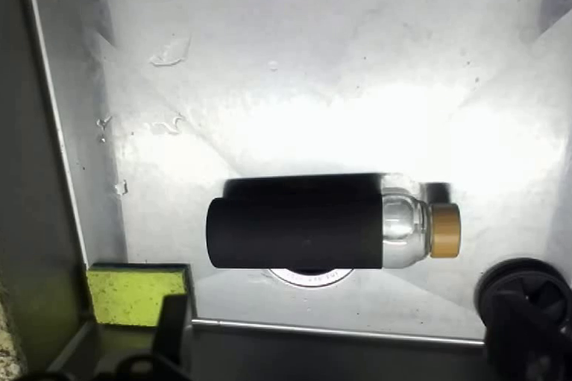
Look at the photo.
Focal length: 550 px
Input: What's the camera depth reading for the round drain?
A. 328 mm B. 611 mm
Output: B.
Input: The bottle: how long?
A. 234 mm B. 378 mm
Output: A.
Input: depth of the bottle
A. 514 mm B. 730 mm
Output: A.
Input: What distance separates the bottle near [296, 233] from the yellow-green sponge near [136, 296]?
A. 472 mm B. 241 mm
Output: B.
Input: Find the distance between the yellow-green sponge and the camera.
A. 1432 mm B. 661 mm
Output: B.
